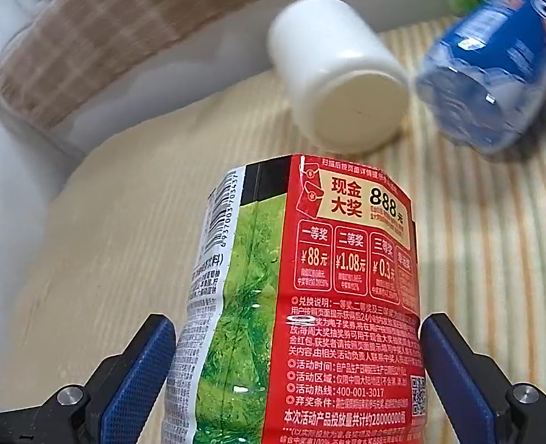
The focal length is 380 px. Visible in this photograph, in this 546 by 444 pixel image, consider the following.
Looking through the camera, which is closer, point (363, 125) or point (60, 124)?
point (363, 125)

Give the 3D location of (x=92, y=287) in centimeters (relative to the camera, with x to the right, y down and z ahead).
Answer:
(-16.4, 5.8, 30.7)

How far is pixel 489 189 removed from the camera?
168mm

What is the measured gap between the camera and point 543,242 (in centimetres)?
14.0

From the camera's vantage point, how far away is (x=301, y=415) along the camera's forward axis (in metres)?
0.08

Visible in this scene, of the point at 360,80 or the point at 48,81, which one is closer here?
the point at 360,80

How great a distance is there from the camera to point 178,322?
23.2cm

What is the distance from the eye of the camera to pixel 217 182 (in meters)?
0.28

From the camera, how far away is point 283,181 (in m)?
0.11

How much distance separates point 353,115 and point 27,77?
452mm

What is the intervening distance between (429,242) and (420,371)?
91 millimetres

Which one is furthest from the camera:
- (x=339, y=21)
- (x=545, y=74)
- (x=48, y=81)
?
(x=48, y=81)

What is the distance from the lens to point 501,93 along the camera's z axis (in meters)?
0.14

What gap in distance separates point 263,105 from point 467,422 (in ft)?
0.93

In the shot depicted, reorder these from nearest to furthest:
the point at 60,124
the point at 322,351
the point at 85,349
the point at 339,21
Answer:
the point at 322,351 < the point at 339,21 < the point at 85,349 < the point at 60,124

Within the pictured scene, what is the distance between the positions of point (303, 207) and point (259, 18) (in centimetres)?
29.2

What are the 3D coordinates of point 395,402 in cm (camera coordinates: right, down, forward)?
(3.1, 4.6, 8.4)

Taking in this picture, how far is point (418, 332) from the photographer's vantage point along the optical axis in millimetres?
108

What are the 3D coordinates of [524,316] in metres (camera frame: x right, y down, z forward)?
(0.107, 0.041, 0.131)

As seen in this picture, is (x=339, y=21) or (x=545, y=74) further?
(x=339, y=21)

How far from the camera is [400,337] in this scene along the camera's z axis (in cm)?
9.5

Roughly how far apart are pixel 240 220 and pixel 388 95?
125 millimetres

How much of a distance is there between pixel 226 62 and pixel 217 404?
36.4 centimetres
